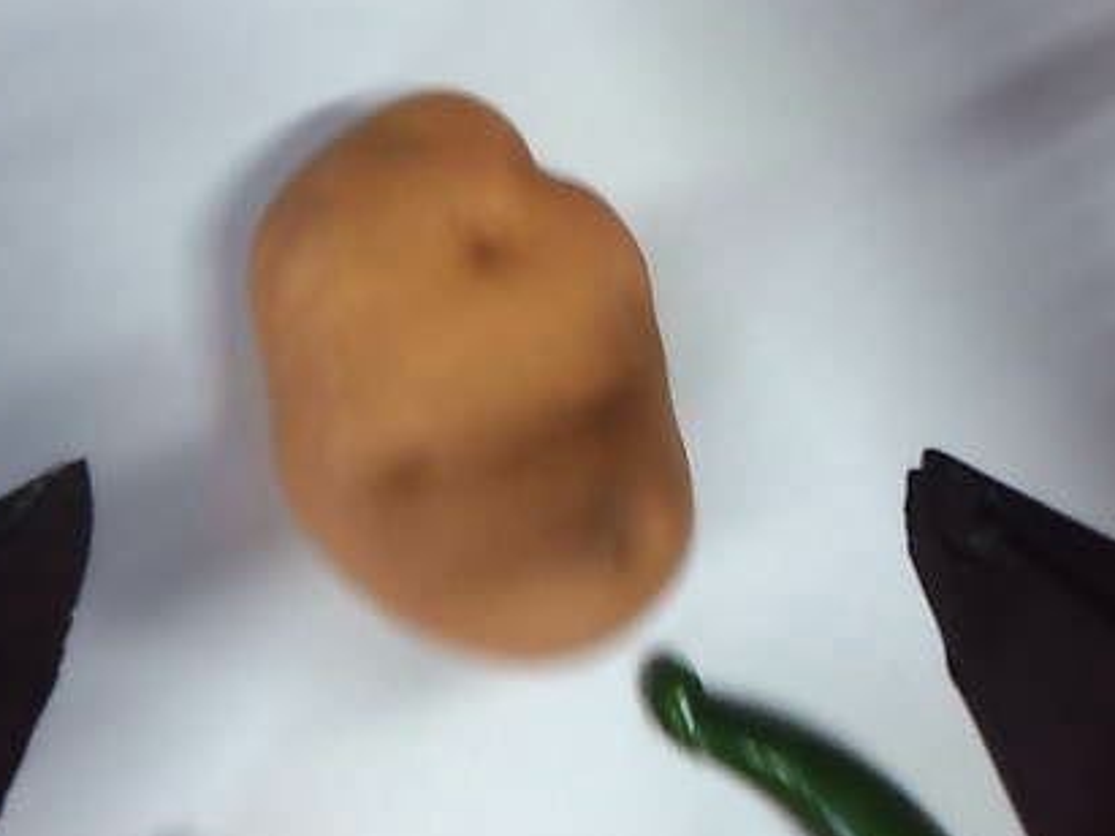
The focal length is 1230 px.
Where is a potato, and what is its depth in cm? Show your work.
Position in the image: (467, 370)
Opposite edges: (403, 95), (521, 661)
Size in pixels = √((521 - 403)² + (661 - 95)²) = 578 px
Real size ≈ 9.1 cm
Depth = focal length × real size / size in pixels = 1230 × 9.1 / 578 = 19.4 cm
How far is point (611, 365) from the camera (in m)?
0.19
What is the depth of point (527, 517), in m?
0.18
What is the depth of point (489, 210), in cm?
19.0
